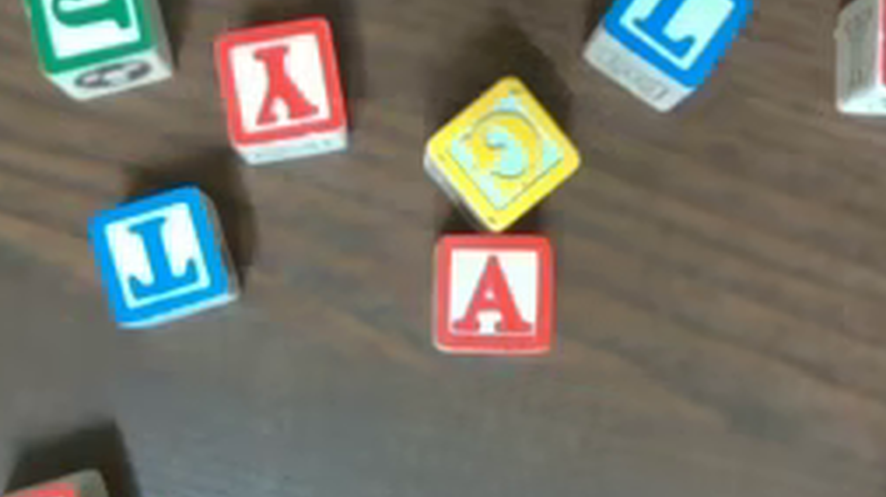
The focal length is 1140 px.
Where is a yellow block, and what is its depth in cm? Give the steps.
Location: (502, 155)
Edge pixels: (451, 199), (549, 114)
Size in pixels = √((549 - 451)² + (199 - 114)²) = 130 px
Actual size ≈ 3.4 cm
Distance = focal length × actual size / size in pixels = 1140 × 3.4 / 130 = 29.8 cm
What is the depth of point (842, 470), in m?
0.33
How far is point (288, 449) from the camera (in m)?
0.33
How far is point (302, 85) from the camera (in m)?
0.29
